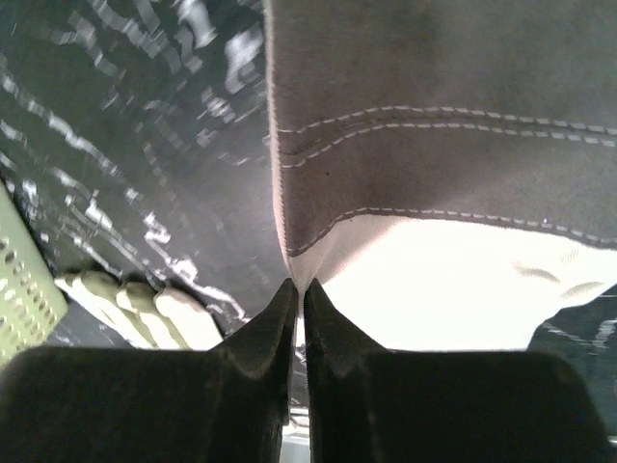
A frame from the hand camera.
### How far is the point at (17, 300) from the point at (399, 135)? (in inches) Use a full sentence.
The direct distance between the point at (17, 300) and the point at (399, 135) works out to 12.2 in.

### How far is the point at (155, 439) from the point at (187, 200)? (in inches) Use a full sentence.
The direct distance between the point at (155, 439) and the point at (187, 200) works out to 7.0 in.

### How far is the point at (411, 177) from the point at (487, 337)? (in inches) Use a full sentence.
The direct distance between the point at (411, 177) and the point at (487, 337) works out to 4.1 in.

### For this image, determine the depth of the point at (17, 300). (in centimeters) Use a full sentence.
The point at (17, 300) is at a depth of 28.7 cm.

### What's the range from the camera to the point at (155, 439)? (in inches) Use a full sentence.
Looking through the camera, the point at (155, 439) is about 1.1 in away.

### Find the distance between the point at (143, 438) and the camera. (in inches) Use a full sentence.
The z-distance from the camera to the point at (143, 438) is 1.1 in.

